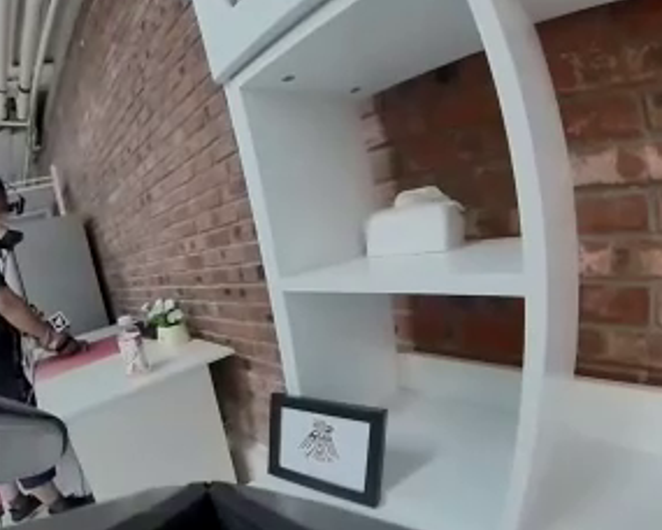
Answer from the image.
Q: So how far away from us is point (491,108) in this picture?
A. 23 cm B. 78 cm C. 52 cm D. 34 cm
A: C. 52 cm
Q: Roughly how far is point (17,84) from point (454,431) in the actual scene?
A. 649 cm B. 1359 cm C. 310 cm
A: C. 310 cm
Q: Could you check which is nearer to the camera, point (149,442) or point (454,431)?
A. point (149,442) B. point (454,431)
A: B. point (454,431)
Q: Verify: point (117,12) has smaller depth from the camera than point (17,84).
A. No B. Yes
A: B. Yes
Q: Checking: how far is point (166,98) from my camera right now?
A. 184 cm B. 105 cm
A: B. 105 cm
